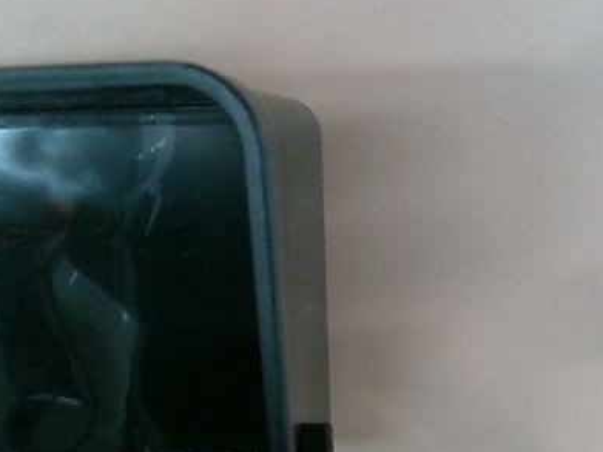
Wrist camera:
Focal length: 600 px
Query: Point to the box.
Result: (282, 253)
